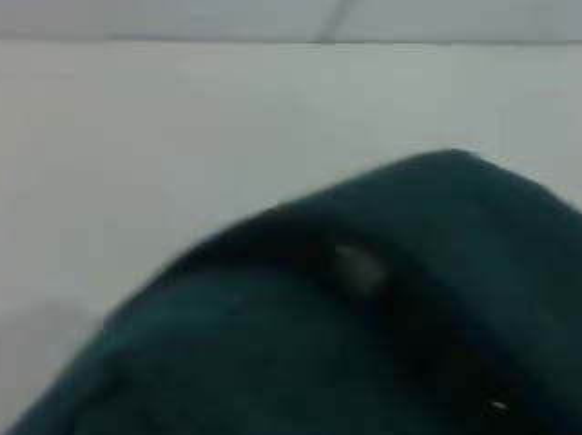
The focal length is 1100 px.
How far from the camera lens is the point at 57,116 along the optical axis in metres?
0.389

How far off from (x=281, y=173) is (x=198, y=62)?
0.055 metres

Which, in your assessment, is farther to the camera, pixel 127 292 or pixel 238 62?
pixel 238 62

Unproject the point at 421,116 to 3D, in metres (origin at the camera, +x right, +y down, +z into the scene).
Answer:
(0.055, -0.042, 0.470)

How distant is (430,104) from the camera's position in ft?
1.565

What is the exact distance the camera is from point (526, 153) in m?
0.486

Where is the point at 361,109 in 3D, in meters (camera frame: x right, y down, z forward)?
(0.029, -0.044, 0.457)

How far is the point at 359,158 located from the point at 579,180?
0.113 meters

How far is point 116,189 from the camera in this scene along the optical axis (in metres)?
0.382

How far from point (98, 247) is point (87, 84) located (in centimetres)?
6.9

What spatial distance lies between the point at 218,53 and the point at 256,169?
0.179ft

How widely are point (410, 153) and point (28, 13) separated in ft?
0.521

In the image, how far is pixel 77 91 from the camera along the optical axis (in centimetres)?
39.9

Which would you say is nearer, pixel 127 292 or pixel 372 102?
pixel 127 292

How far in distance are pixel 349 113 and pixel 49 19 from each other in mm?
123

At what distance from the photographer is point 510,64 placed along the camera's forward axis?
0.516 metres

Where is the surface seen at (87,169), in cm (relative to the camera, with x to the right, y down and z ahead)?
(-6.9, -1.6, 38.1)

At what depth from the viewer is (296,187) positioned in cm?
41.8

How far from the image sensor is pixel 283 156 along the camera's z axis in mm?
424

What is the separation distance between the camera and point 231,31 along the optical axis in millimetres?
438
